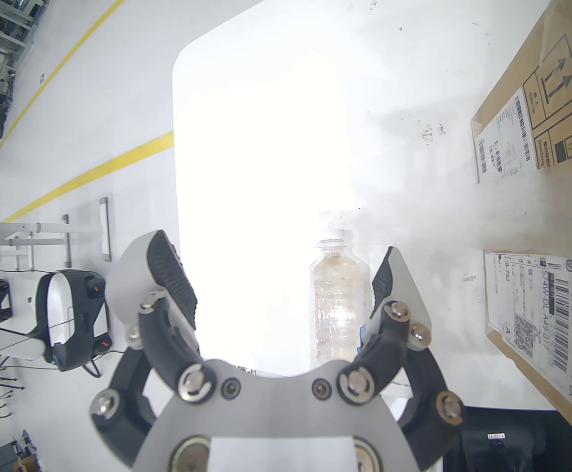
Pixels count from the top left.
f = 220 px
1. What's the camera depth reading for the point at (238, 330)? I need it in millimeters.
348 millimetres
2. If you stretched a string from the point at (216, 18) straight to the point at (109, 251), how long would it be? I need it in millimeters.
1654 millimetres
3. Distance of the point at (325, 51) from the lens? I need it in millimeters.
278 millimetres
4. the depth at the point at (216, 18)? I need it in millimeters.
1102 millimetres
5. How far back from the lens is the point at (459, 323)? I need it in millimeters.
226 millimetres
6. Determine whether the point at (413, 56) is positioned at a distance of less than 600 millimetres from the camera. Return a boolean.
true
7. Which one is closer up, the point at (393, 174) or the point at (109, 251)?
the point at (393, 174)
